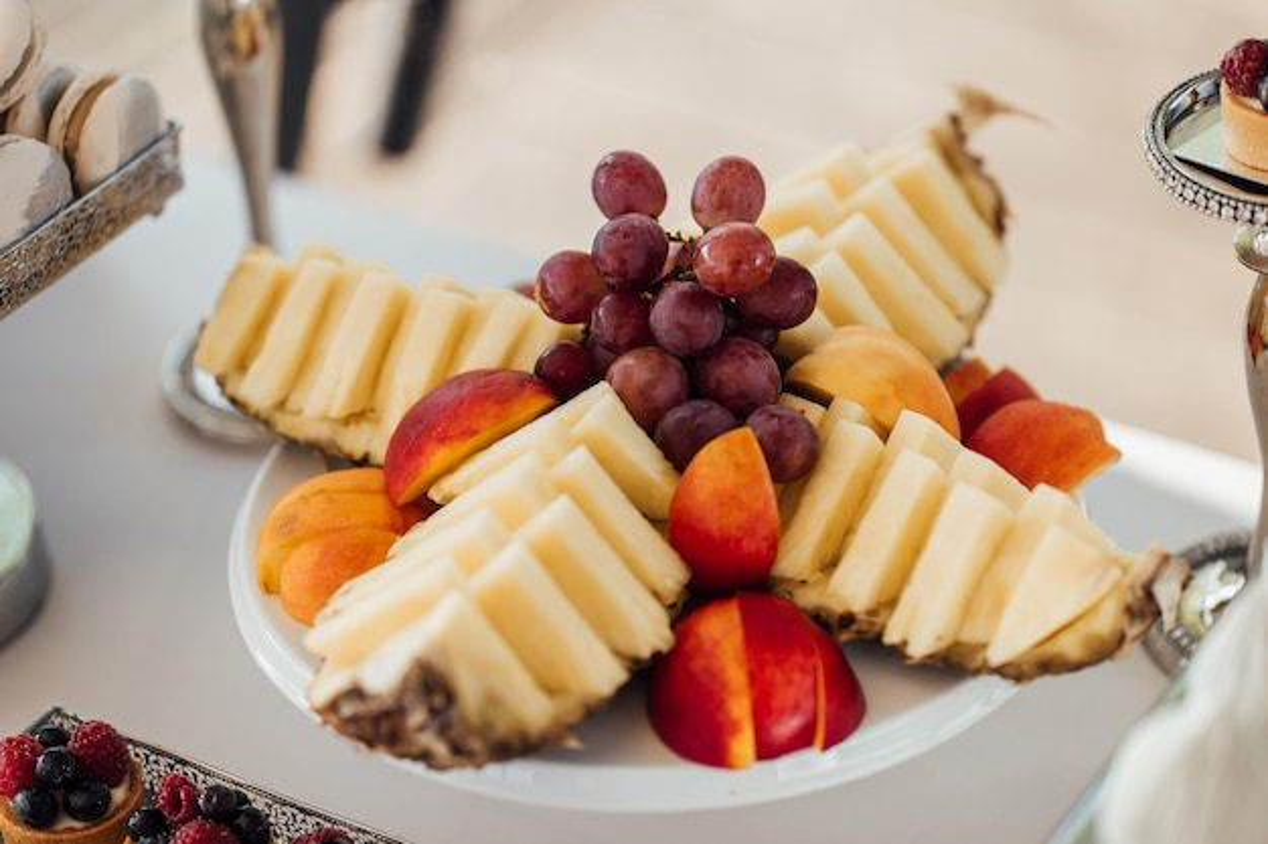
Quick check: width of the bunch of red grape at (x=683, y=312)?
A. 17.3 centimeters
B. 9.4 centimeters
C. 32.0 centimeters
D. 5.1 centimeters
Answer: B
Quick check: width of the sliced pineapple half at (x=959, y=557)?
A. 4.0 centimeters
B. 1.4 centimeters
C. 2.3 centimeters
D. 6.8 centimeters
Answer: D
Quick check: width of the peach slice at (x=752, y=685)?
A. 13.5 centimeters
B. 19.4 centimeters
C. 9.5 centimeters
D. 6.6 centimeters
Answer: D
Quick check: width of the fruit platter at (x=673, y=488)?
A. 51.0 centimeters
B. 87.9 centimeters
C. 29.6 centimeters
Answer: C
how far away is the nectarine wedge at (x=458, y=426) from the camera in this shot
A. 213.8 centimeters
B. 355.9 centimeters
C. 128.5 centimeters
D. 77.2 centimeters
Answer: D
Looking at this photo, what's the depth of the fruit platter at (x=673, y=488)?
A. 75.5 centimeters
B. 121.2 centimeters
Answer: A
